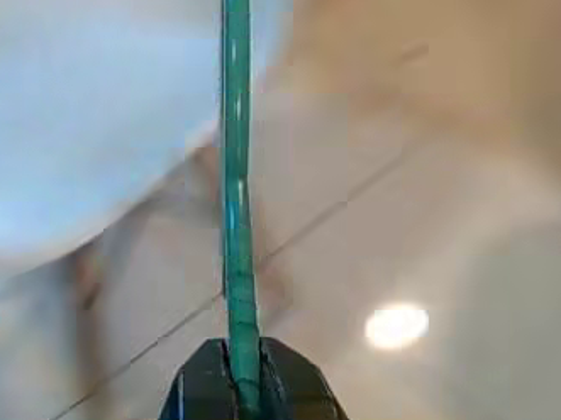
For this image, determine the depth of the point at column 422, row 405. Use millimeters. 838 mm
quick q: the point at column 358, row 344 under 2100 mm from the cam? yes
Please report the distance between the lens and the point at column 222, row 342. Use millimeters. 97 mm
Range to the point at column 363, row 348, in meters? 0.884 m
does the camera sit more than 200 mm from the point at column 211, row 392 no
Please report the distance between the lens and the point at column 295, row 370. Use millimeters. 90 mm
